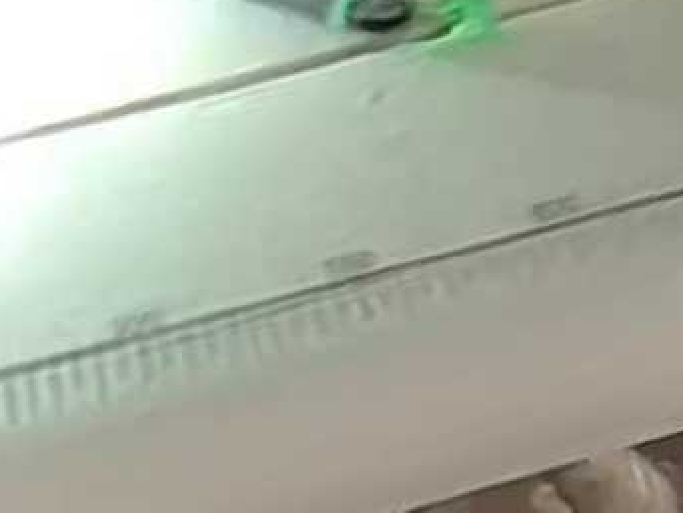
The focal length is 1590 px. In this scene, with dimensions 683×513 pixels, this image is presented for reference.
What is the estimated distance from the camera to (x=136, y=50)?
403 mm

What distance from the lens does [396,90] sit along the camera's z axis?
15.48 inches

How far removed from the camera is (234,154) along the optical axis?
15.26 inches

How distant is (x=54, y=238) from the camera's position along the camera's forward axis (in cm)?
37.7

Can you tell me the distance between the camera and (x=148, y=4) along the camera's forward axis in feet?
1.341

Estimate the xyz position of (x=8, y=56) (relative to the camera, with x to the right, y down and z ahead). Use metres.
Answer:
(-0.083, -0.050, 0.401)

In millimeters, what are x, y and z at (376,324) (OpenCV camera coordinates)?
(8, 15, 350)

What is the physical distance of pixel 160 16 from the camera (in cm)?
40.7

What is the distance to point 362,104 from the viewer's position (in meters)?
0.392

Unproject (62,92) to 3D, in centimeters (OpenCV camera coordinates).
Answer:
(-6.9, -4.1, 39.7)

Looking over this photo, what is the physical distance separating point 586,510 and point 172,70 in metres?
0.209

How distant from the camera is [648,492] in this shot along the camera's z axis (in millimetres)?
513

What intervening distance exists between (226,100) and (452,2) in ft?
0.198

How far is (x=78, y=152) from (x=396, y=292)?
0.091 metres

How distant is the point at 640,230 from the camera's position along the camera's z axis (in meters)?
0.360
